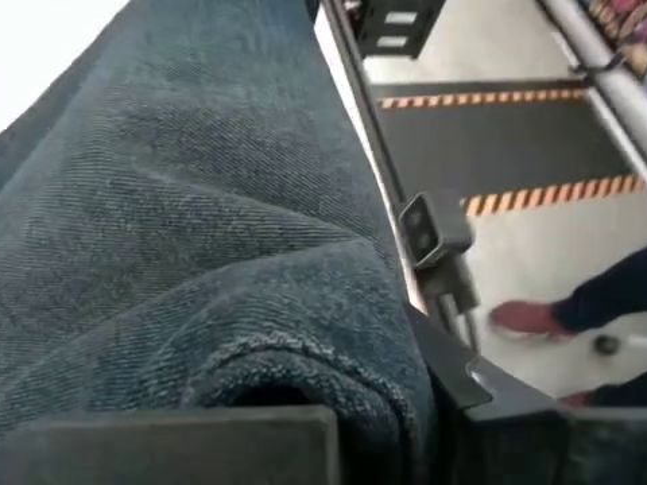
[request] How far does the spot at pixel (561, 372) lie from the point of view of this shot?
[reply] Looks like 1.189 meters.
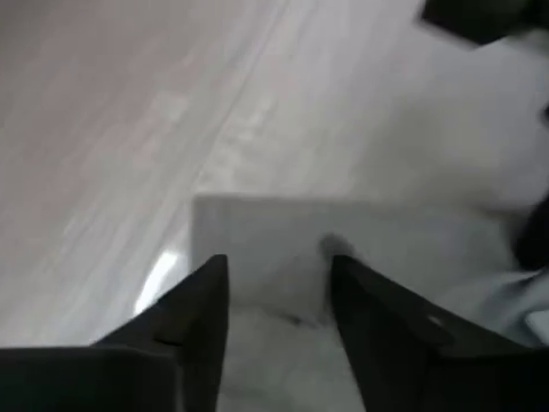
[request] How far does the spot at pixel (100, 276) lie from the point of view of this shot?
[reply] Looks like 0.166 meters.
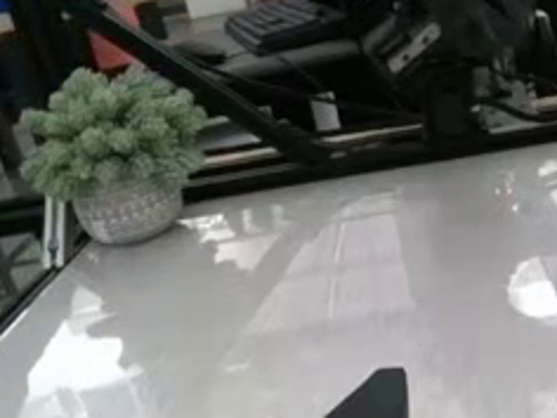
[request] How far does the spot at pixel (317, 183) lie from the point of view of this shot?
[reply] Looks like 0.803 meters.
